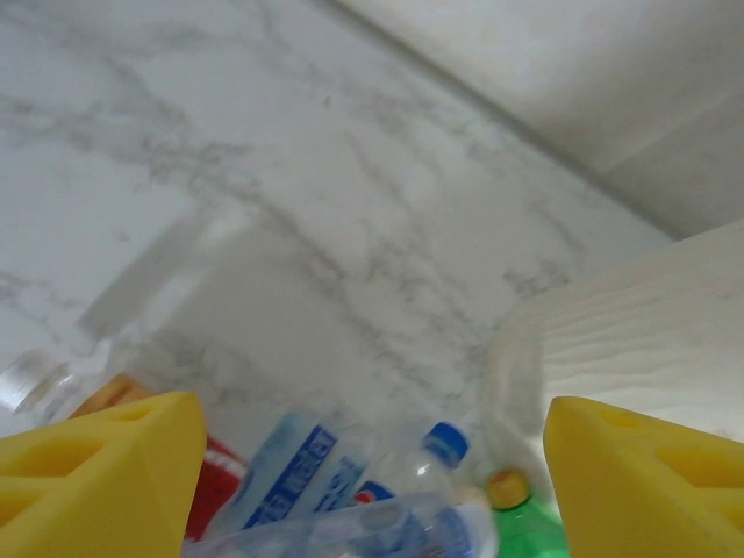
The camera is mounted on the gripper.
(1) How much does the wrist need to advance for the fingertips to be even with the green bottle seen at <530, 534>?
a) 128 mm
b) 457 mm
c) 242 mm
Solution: a
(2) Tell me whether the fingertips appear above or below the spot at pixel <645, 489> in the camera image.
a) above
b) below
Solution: a
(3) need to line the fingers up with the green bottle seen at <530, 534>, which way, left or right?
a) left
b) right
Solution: b
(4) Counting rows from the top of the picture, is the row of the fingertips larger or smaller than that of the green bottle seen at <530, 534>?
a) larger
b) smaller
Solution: b
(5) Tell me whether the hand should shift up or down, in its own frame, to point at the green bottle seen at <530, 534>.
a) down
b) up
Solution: a
